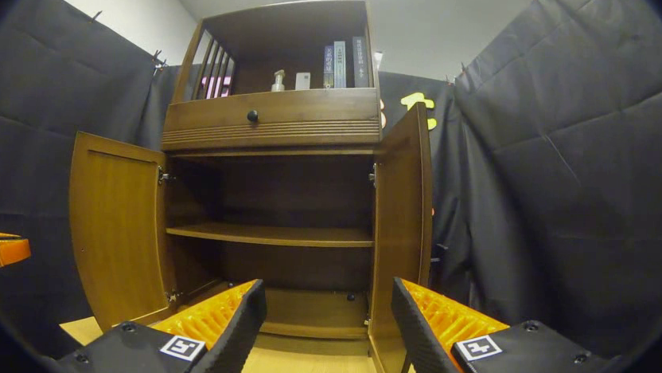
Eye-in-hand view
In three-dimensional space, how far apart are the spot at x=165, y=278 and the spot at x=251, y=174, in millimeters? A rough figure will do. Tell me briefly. Roughly 489 millimetres.
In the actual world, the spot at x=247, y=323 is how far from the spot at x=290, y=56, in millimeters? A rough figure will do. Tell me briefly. 1039 millimetres or so.
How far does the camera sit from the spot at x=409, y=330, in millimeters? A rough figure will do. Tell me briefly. Around 108 millimetres.
